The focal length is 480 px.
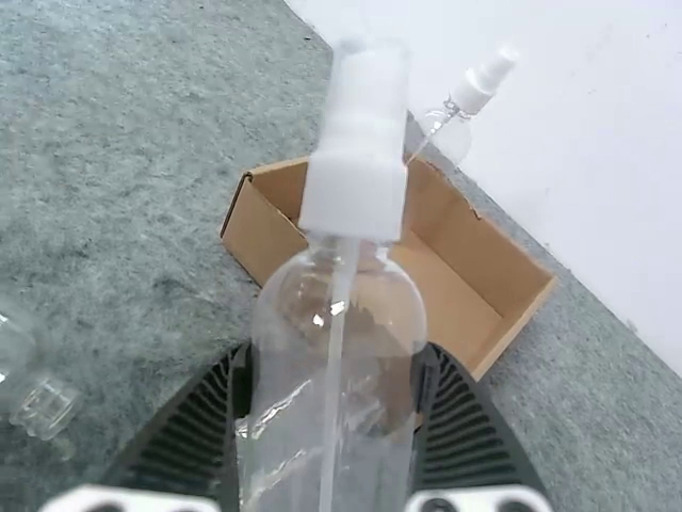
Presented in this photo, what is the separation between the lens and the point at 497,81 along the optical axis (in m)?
0.28

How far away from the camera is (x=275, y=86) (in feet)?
1.44

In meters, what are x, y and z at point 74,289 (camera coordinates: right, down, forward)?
(-0.129, 0.015, 0.224)

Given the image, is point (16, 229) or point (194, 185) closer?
point (16, 229)

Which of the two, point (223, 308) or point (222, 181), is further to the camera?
point (222, 181)

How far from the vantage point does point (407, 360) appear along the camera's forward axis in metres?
0.12

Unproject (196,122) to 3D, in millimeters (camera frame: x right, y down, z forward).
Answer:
(-113, -98, 351)

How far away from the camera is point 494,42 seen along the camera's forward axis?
45.9cm

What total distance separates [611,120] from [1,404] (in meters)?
0.46

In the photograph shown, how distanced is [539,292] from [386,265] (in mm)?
219

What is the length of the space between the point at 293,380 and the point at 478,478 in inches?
2.06

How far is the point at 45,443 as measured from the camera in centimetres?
18.0

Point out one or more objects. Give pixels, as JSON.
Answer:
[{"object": "clear bottle", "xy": [336, 364]}]

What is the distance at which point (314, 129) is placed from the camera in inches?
16.56

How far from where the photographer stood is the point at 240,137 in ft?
1.19

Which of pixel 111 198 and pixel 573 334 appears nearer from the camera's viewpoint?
pixel 111 198

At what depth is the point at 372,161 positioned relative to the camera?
0.366ft

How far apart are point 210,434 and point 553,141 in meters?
0.43
